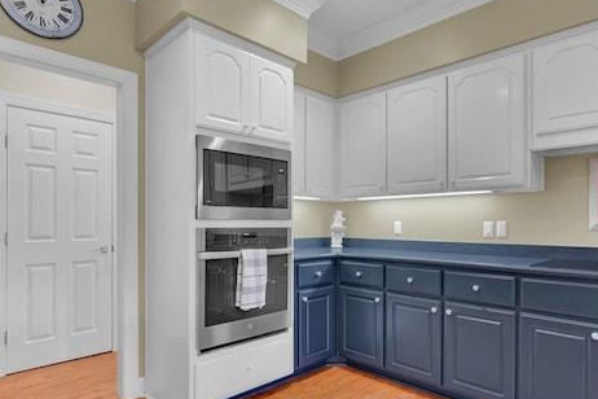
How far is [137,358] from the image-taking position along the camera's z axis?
2806 mm

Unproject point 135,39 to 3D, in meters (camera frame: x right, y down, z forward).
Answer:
(-1.07, -1.06, 2.88)

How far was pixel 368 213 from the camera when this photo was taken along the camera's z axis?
12.3ft

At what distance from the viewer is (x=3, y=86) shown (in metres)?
3.33

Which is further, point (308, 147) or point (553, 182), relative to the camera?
point (308, 147)

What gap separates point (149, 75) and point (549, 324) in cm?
288

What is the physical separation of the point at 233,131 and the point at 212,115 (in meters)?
0.16

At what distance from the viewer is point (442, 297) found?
8.29ft

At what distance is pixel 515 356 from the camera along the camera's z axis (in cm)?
216

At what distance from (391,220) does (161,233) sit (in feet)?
6.32

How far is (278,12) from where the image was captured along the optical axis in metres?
2.85

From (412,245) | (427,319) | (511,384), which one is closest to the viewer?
(511,384)

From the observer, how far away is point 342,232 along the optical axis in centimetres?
378

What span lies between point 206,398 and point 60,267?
1.91m

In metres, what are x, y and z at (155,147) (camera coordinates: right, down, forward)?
(-0.90, -0.33, 2.72)

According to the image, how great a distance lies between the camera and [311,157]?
353 centimetres

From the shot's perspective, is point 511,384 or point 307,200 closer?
point 511,384

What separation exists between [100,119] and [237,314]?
2.28m

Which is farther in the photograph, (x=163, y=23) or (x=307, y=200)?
(x=307, y=200)

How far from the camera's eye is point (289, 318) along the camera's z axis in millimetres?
2836

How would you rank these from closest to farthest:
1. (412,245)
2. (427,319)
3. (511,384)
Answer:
(511,384) < (427,319) < (412,245)

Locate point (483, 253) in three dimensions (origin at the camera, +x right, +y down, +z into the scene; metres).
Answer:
(1.39, 0.41, 2.92)

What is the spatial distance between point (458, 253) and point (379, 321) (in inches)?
32.5
